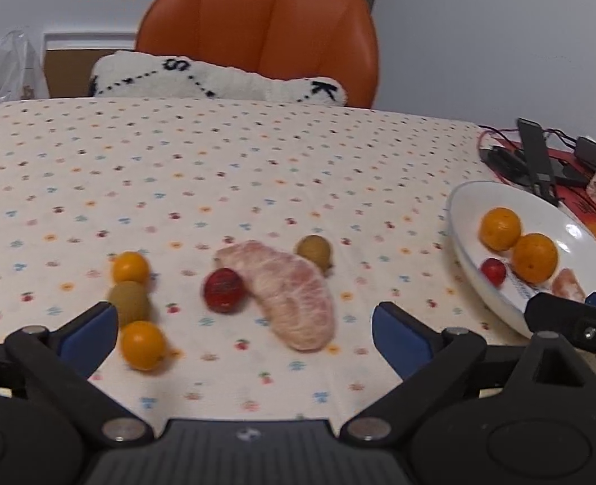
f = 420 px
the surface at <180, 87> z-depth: 669 millimetres
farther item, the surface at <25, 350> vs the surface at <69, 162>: the surface at <69, 162>
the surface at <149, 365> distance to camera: 191 millimetres
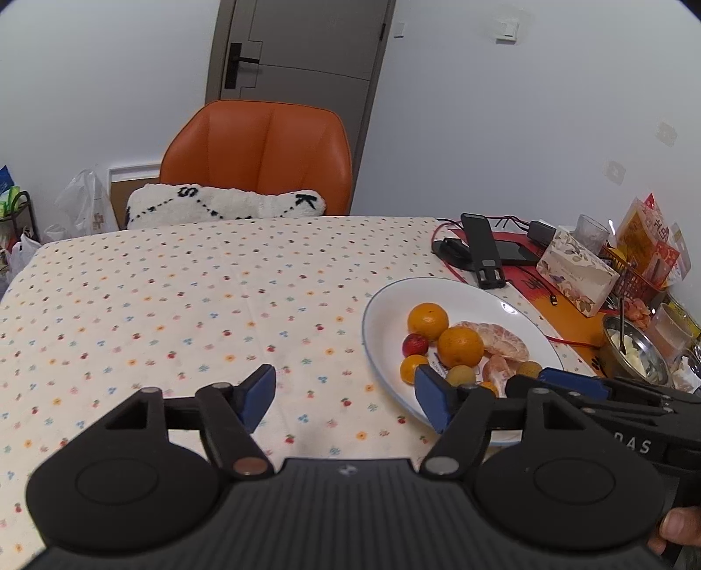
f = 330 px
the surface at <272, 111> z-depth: 719 millimetres
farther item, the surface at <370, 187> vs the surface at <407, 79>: the surface at <370, 187>
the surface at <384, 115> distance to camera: 1515 millimetres
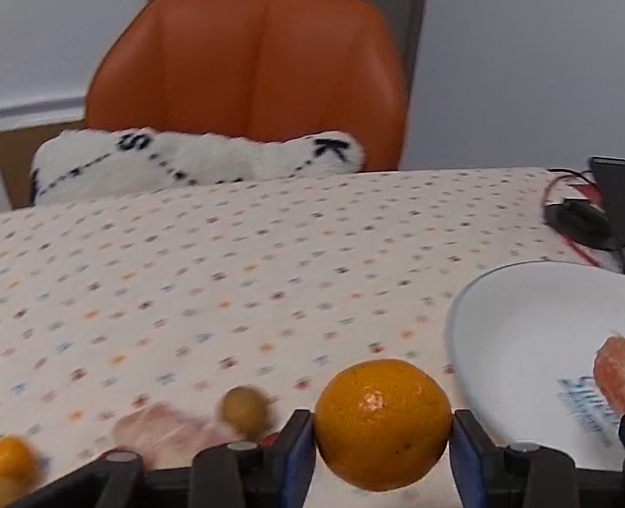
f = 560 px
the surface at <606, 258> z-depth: 446 millimetres
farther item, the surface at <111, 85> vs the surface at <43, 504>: the surface at <111, 85>
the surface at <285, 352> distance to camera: 320 millimetres
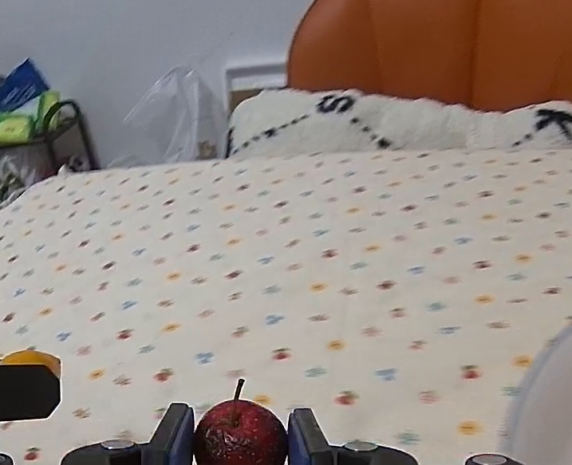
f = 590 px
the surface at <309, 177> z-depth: 444 millimetres
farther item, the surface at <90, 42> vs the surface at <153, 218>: the surface at <90, 42>
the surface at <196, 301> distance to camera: 323 millimetres
